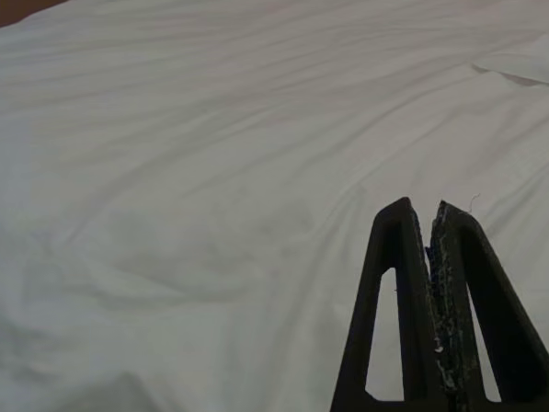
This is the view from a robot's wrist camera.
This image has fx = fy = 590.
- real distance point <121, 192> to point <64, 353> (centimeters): 12
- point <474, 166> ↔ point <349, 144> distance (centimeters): 10
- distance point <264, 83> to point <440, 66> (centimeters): 18
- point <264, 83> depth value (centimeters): 61
